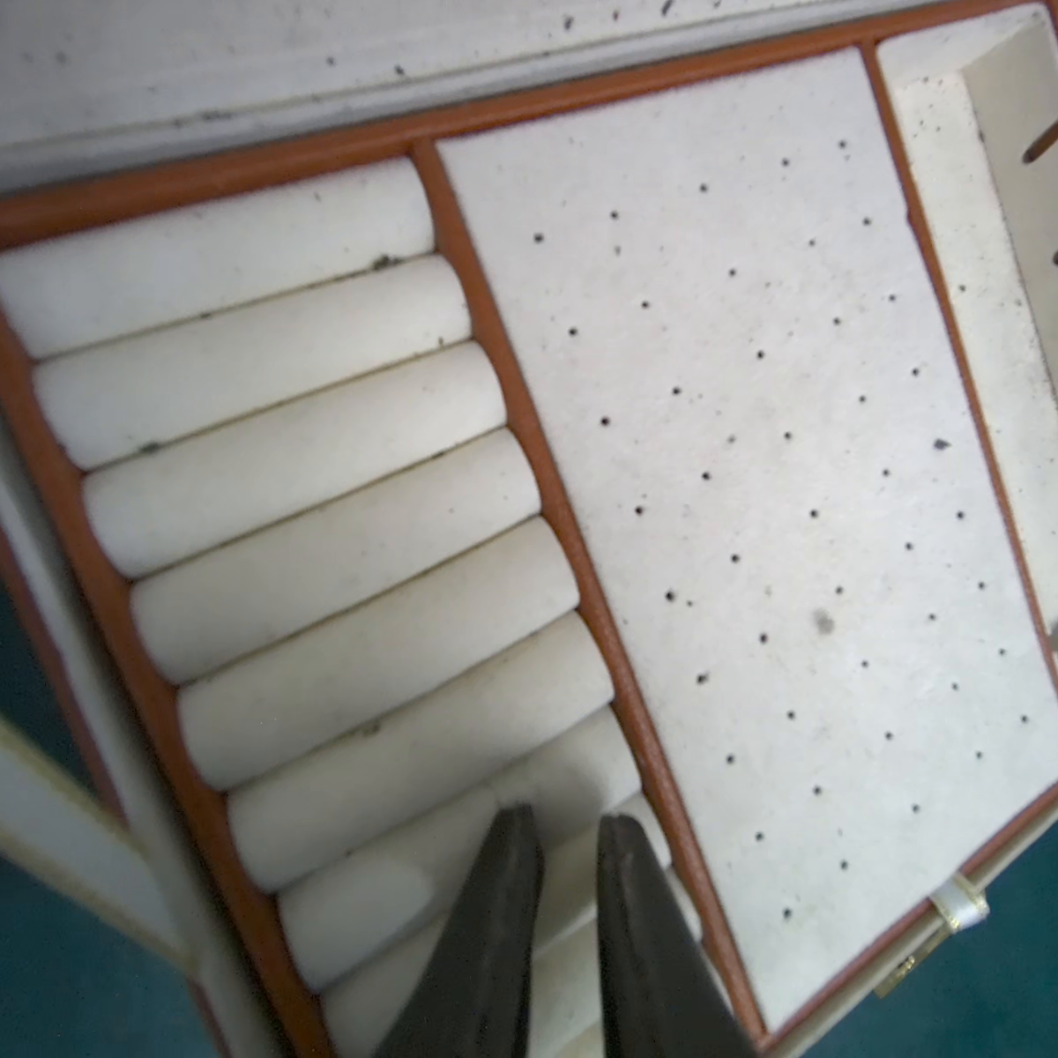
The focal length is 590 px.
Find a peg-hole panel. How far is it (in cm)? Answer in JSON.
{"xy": [757, 477], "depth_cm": 10.5}
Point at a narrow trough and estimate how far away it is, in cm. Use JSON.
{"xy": [997, 365], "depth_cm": 14.6}
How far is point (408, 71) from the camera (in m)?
0.088
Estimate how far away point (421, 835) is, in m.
0.083
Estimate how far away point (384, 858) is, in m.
0.081
